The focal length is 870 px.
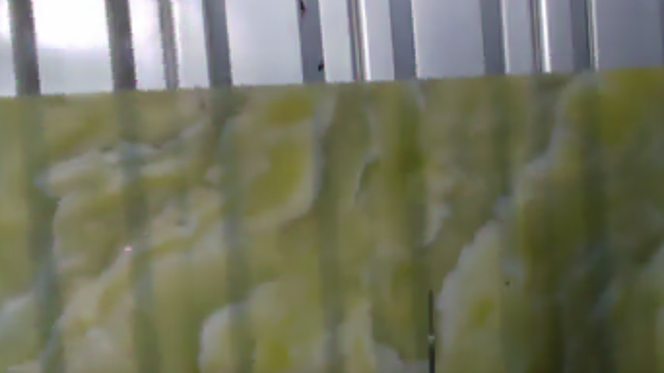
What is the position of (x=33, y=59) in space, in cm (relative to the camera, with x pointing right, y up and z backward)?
(-12.0, 5.1, -37.8)

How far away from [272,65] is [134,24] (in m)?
0.058

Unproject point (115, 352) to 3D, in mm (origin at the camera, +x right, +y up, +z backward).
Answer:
(-88, -68, -375)

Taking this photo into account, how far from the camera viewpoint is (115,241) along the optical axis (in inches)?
14.73

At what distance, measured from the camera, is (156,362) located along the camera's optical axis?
37.3 centimetres

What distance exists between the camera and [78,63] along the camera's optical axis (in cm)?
37.7

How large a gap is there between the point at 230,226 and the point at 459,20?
0.128 m

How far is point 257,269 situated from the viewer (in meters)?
0.369

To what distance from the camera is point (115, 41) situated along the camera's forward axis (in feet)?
1.236

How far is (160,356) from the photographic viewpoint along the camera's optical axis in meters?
0.373

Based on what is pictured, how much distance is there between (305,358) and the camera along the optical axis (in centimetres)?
36.9

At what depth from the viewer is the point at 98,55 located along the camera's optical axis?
1.237 ft

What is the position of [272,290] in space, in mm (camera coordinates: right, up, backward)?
(-24, -43, -369)

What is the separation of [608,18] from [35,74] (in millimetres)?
236

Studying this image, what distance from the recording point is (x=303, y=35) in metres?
0.371
